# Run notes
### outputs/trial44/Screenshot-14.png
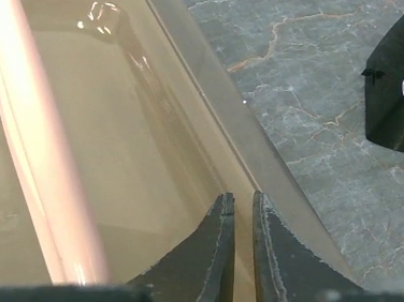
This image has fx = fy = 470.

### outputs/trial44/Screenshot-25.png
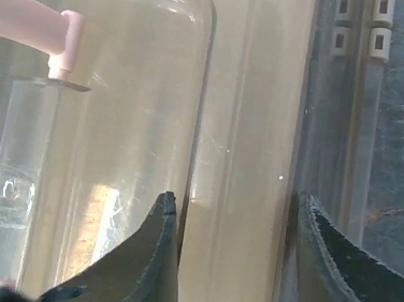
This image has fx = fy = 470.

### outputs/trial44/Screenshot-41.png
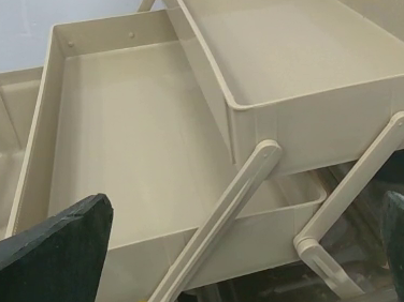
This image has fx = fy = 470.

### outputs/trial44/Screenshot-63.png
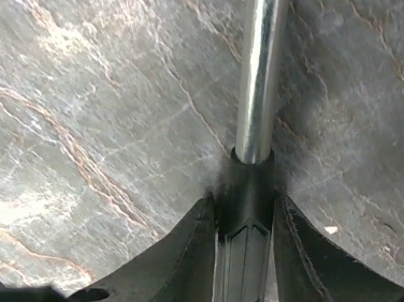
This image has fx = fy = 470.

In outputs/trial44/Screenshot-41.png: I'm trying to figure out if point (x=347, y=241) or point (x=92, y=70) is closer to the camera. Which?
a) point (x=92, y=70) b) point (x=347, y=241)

b

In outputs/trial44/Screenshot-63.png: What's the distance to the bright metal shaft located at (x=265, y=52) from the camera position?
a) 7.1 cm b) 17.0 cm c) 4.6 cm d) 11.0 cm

d

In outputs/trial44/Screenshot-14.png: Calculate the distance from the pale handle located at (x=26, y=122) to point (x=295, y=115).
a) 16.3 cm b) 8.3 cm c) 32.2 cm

c

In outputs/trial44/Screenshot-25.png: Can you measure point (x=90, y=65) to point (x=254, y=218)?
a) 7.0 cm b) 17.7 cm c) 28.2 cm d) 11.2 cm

d

